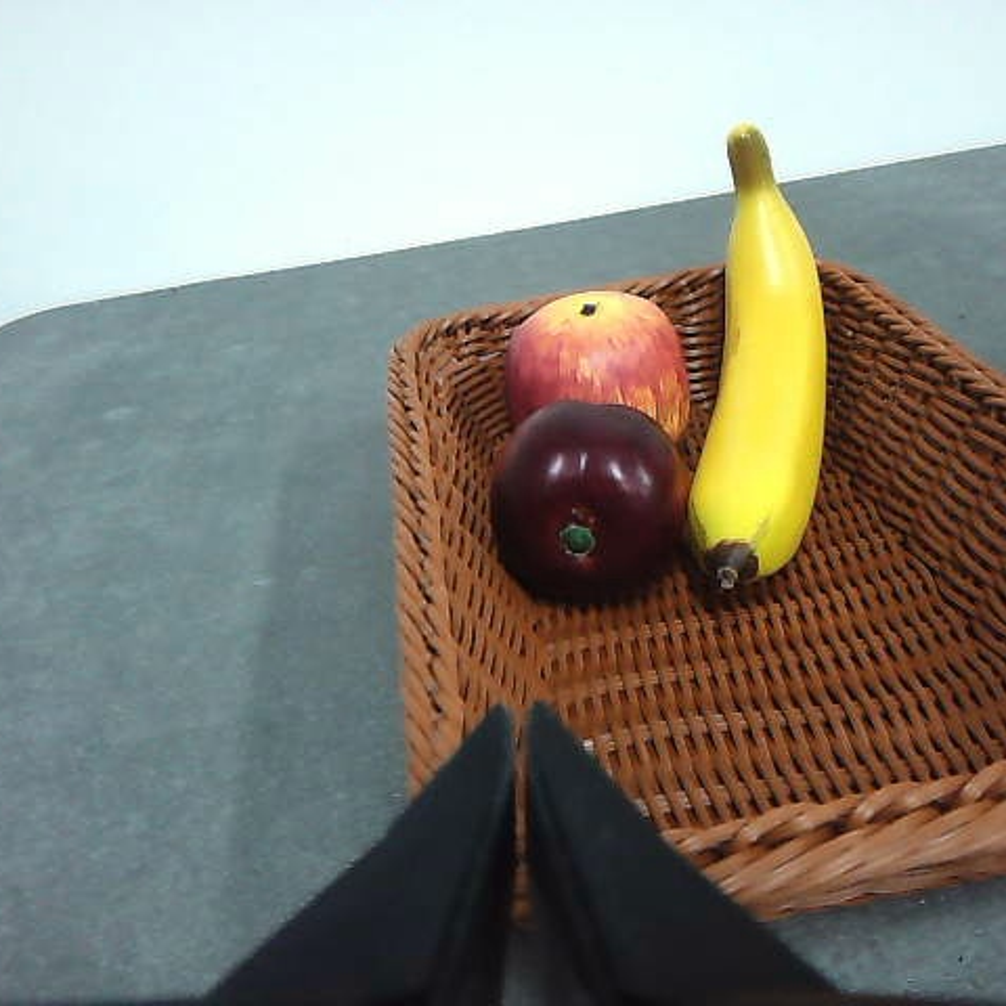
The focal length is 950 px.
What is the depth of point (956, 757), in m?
0.25
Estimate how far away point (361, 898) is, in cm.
7.9
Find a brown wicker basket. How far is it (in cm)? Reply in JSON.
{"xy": [931, 707], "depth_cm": 26.1}
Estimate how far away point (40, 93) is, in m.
0.60
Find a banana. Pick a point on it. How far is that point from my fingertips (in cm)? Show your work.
Where the fingertips would meet: at (528, 733), depth ≈ 12.3 cm
Banana: at (753, 483), depth ≈ 29.1 cm
Ahead = object depth - fingertip depth = 29.1 - 12.3 = 16.8 cm
Right of the fingertips ≈ 7.0 cm
Down from the fingertips ≈ -3.6 cm
Distance = √(ahead² + right² + down²) = √(16.8² + 7.0² + (-3.6)²) = 18.6 cm
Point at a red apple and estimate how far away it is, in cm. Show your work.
Pixel: (604, 346)
Edge pixels: (508, 350), (685, 371)
Apparent span = √((685 - 508)² + (371 - 350)²) = 178 px
True span ≈ 6.6 cm
Distance from the camera = focal length · true span / apparent span = 950 · 6.6 / 178 = 35.2 cm
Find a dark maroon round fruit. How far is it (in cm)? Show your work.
Pixel: (592, 480)
Edge pixels: (580, 599), (597, 405)
Apparent span = √((597 - 580)² + (599 - 405)²) = 195 px
True span ≈ 6.2 cm
Distance from the camera = focal length · true span / apparent span = 950 · 6.2 / 195 = 30.2 cm
